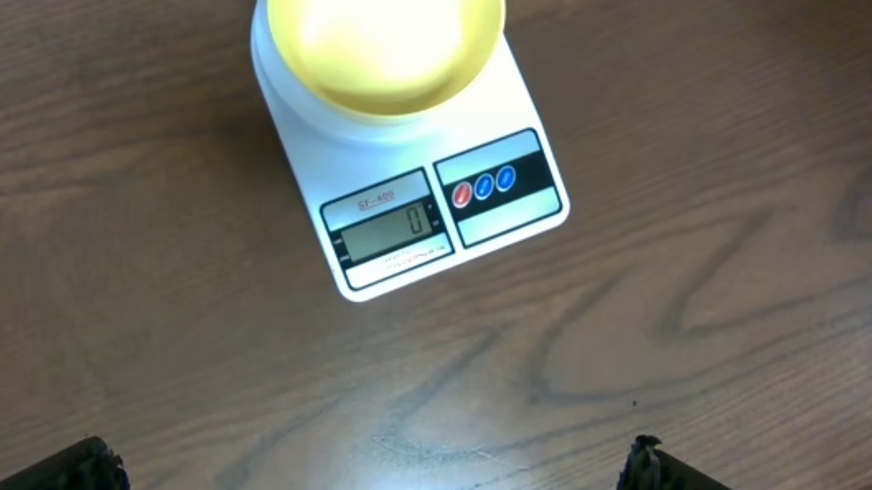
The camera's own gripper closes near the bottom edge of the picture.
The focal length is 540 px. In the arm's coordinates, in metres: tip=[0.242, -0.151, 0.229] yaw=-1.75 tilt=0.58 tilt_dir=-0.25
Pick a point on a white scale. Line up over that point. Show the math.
White scale: at (432, 188)
Where the gripper would land: (356, 389)
Offset right in the image ~ 0.044 m
Offset up in the image ~ 0.121 m
Image right, in the arm's axes = (cos(yaw), sin(yaw)) = (cos(-1.75), sin(-1.75)) = (-0.178, -0.984)
Image up, in the arm's axes = (-sin(yaw), cos(yaw)) = (0.984, -0.178)
Move = offset right * image right + offset up * image up = 0.044 * (-0.178, -0.984) + 0.121 * (0.984, -0.178) = (0.111, -0.065) m
Target = tip + move = (0.242, -0.151) + (0.111, -0.065) = (0.353, -0.216) m
Distance to move = sqrt(0.111**2 + (-0.065)**2) = 0.129 m
Lined up to begin with (within 0.02 m)? 0.129 >= 0.02, so no
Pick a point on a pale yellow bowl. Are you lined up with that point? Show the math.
Pale yellow bowl: at (384, 50)
Where the gripper would land: (356, 389)
Offset right in the image ~ 0.014 m
Offset up in the image ~ 0.195 m
Image right, in the arm's axes = (cos(yaw), sin(yaw)) = (cos(-1.75), sin(-1.75)) = (-0.178, -0.984)
Image up, in the arm's axes = (-sin(yaw), cos(yaw)) = (0.984, -0.178)
Move = offset right * image right + offset up * image up = 0.014 * (-0.178, -0.984) + 0.195 * (0.984, -0.178) = (0.189, -0.048) m
Target = tip + move = (0.242, -0.151) + (0.189, -0.048) = (0.431, -0.199) m
Distance to move = sqrt(0.189**2 + (-0.048)**2) = 0.195 m
Lined up (within 0.02 m)? 0.195 >= 0.02, so no
